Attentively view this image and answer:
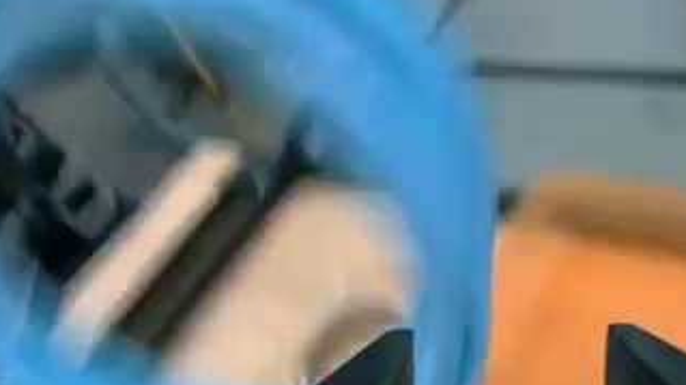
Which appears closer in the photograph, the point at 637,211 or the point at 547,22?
the point at 637,211

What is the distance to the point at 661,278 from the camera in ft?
1.49

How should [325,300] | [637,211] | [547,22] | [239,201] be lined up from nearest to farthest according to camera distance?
[637,211] → [325,300] → [239,201] → [547,22]

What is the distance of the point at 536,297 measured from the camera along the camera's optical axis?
494 mm

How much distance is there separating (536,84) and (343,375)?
2.11m

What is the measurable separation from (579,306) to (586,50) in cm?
178.8

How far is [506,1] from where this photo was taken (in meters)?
2.46

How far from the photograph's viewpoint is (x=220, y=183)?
0.78 metres

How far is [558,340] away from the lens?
460mm

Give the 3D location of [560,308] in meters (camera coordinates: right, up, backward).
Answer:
(0.155, -0.083, -0.478)

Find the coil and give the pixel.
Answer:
(181, 102)

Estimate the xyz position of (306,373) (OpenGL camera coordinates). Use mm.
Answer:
(-27, -139, -538)

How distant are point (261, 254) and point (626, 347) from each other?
602 mm

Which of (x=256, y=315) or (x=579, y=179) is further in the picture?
(x=256, y=315)

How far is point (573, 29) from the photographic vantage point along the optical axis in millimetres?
2172

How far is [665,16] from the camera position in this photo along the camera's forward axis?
202.2cm

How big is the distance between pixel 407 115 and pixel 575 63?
81.53 inches

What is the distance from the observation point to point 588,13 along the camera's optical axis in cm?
218.6
